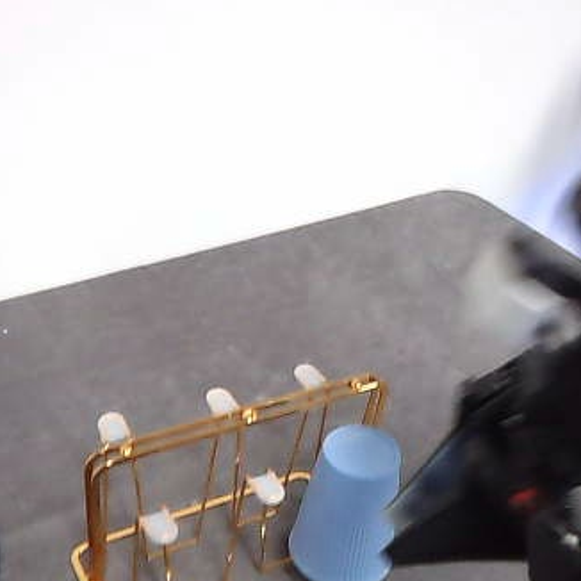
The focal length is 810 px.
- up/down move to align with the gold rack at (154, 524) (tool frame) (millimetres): down: 192
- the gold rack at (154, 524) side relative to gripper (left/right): left
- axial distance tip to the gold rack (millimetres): 333
